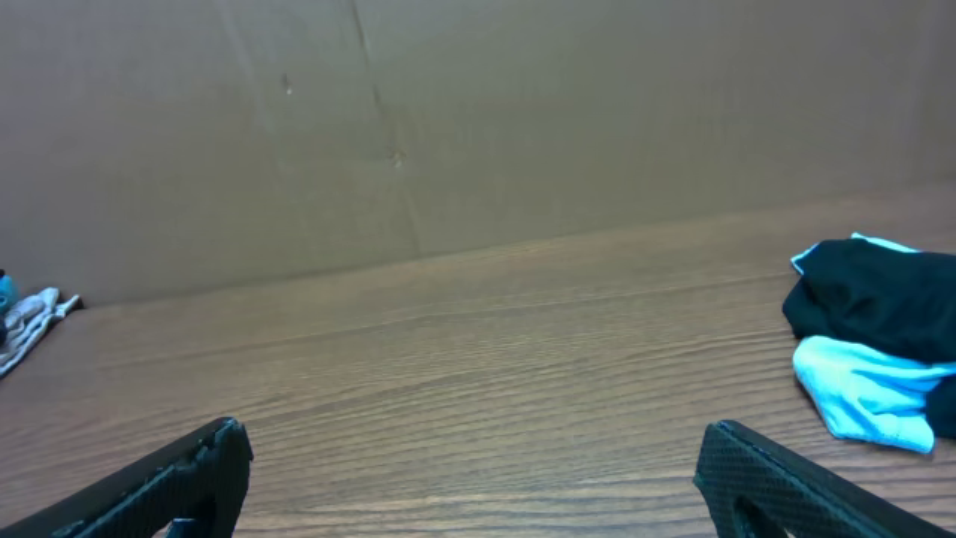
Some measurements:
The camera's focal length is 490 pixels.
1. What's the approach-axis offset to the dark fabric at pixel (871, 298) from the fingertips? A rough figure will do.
229 millimeters.
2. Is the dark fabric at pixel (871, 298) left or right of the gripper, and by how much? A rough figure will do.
Right 279 millimeters.
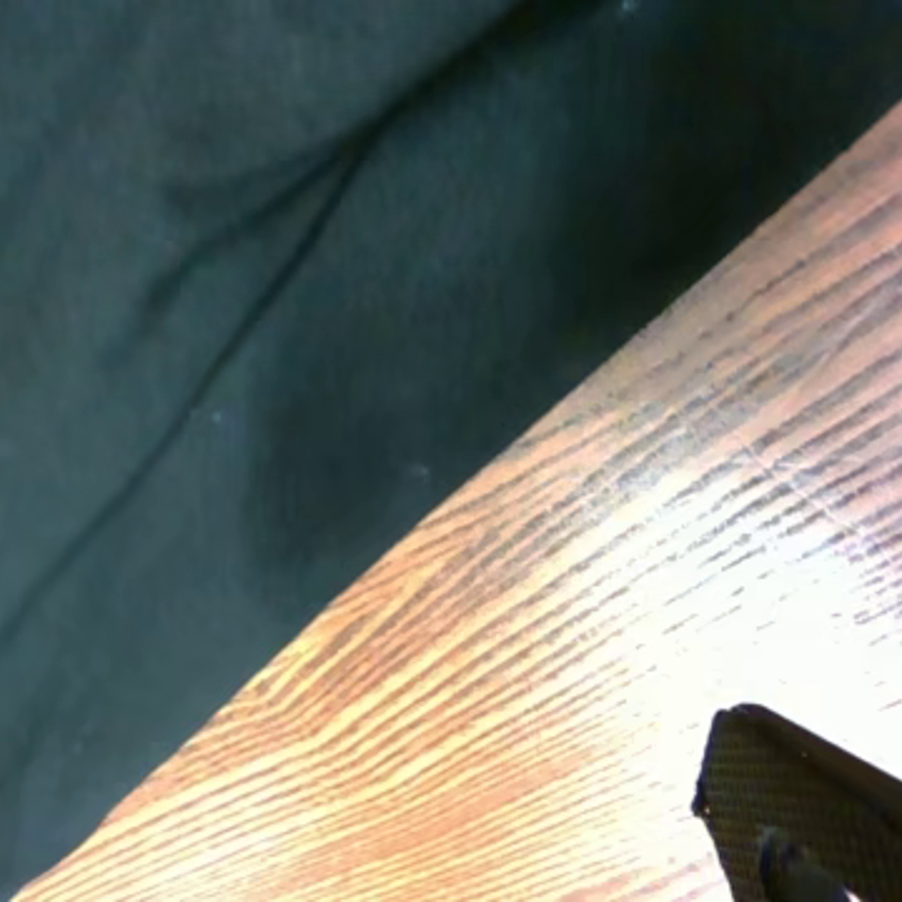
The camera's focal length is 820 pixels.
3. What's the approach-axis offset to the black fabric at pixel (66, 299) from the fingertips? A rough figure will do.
96 millimeters.
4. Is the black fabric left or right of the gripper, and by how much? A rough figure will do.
Left 57 millimeters.
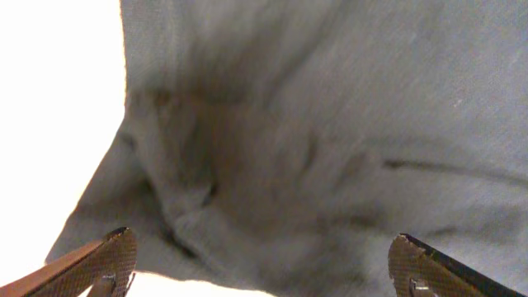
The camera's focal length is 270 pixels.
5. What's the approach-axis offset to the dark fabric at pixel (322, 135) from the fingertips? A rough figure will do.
60 millimeters.
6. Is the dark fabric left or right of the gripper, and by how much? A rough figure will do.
Right 31 millimeters.
